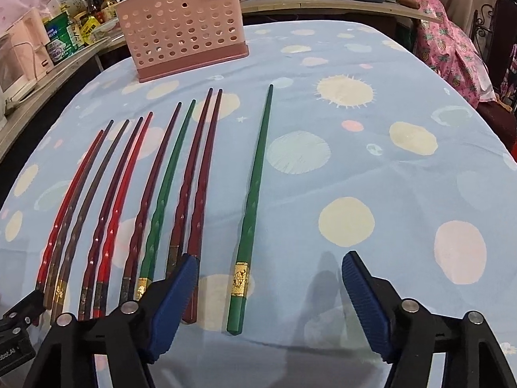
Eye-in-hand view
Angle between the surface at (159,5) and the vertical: 0°
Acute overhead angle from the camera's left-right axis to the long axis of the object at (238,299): 81°
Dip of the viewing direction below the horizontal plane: 52°
